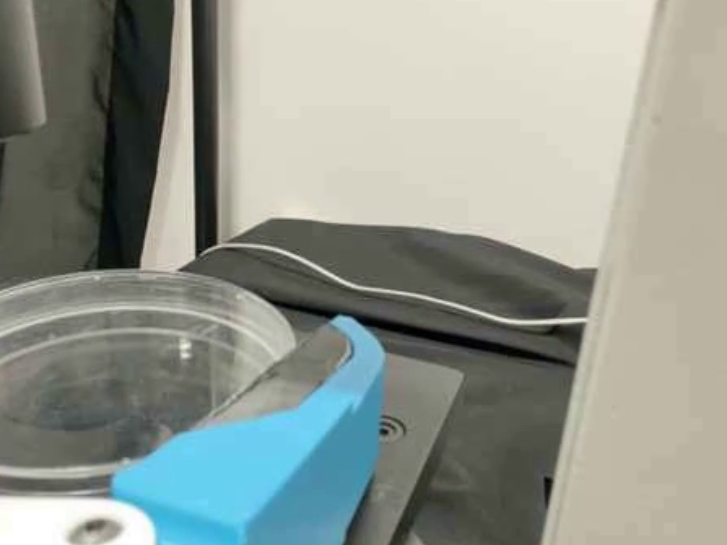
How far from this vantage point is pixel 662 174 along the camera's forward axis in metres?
0.075

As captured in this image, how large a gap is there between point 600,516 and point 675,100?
52mm

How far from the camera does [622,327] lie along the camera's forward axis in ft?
0.271

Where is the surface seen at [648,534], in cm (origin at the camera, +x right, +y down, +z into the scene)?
(3.5, 3.2, 9.2)

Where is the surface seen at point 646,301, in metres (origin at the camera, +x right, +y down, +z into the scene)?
(0.030, 0.003, 0.080)

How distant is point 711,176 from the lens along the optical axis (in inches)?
2.88

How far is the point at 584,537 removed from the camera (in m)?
0.096

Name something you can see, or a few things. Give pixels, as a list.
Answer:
- clear petri dish [80, 373]

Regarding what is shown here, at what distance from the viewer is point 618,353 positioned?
0.275ft

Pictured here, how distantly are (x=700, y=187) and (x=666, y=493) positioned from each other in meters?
0.038

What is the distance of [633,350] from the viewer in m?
0.083

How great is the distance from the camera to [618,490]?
3.59 inches

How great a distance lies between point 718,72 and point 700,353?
2.9 centimetres

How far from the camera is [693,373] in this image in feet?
0.268
